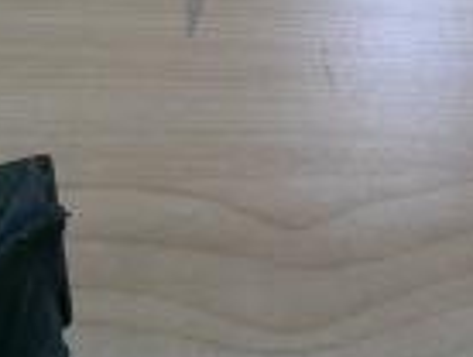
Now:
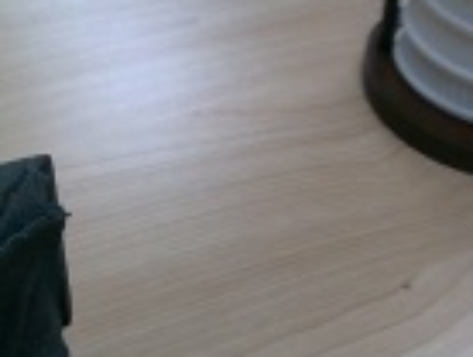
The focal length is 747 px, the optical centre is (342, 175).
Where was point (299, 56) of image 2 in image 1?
out of view
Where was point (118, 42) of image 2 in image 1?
out of view
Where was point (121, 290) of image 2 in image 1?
out of view
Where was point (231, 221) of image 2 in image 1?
out of view
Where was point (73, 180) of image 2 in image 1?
out of view
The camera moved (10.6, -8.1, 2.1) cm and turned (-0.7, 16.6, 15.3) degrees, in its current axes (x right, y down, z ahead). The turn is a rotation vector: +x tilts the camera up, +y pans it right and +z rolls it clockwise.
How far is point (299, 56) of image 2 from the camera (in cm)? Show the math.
Same point in image 1: out of view, so can't triangulate
Depth ≈ 30.9 cm
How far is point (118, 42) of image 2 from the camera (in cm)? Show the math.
Same point in image 1: out of view, so can't triangulate
Depth ≈ 29.8 cm
